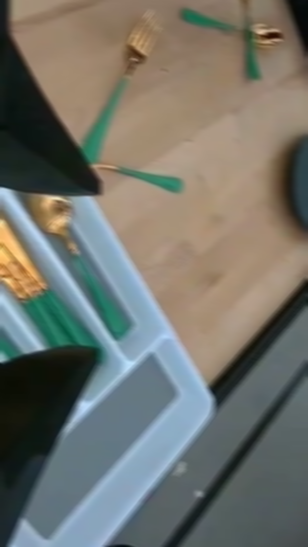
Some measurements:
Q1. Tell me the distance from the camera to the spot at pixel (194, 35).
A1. Maybe 47.7 cm.

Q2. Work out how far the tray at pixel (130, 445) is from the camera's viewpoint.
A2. Approximately 46.8 cm.

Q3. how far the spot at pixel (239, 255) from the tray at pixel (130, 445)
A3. About 28.6 cm, straight-line.

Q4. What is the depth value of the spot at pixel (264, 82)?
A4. That's 55.2 cm.

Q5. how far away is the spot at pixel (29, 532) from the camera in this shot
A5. About 41.0 cm.

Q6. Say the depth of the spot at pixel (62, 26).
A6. Around 38.2 cm.

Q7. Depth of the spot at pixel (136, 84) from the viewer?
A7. It's 43.6 cm away.

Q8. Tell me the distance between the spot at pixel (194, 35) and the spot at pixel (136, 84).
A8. Around 12.5 cm, point to point.

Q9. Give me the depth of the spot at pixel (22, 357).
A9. 10.0 cm or so.

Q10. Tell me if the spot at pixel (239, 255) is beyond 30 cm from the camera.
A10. yes

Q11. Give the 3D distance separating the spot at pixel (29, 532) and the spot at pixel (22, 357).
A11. Around 40.3 cm.

